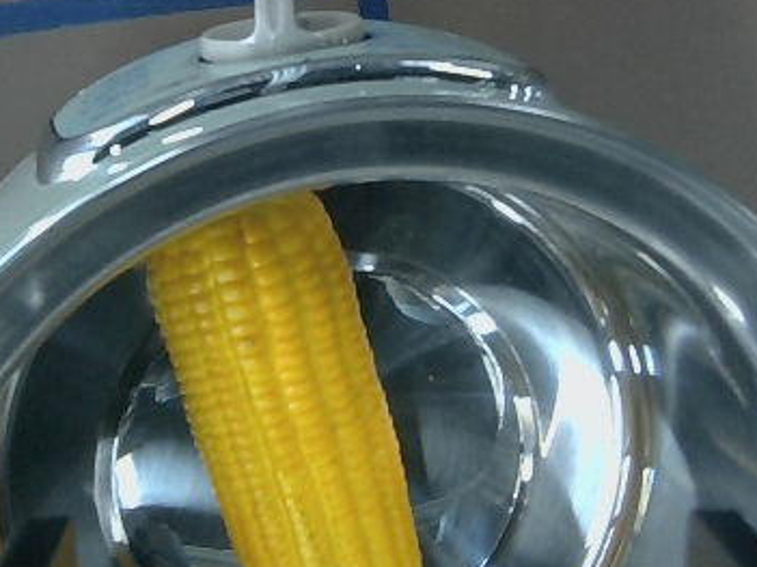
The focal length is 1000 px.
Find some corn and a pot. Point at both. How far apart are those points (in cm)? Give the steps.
Corn: at (253, 292), depth ≈ 23.4 cm
Pot: at (607, 356), depth ≈ 28.4 cm
Offset across the image ≈ 10.1 cm
Depth offset = 28.4 - 23.4 = 5.0 cm
Total distance = sqrt(offset across the image^2 + depth offset^2) = sqrt(10.1^2 + 5.0^2) = 11.3 cm
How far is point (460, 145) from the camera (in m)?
0.203
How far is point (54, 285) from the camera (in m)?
0.191
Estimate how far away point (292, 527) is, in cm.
24.8
